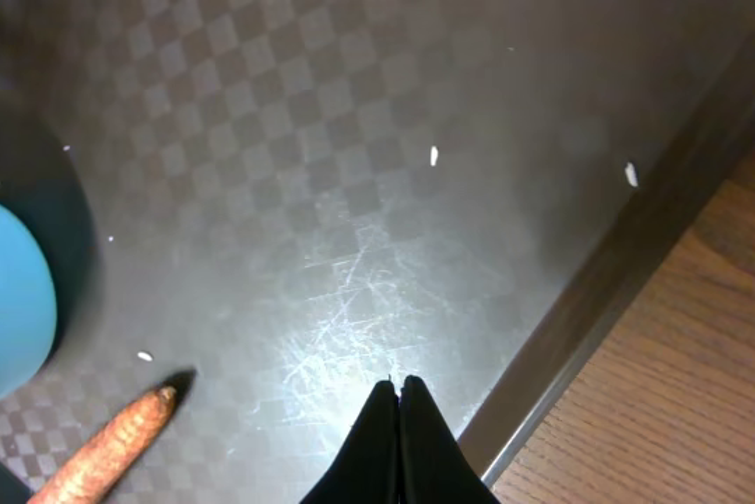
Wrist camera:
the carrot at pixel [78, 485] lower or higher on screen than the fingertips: Lower.
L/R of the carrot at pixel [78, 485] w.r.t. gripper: Left.
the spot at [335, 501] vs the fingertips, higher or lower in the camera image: Lower.
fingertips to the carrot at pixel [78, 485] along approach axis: 0.068 m.
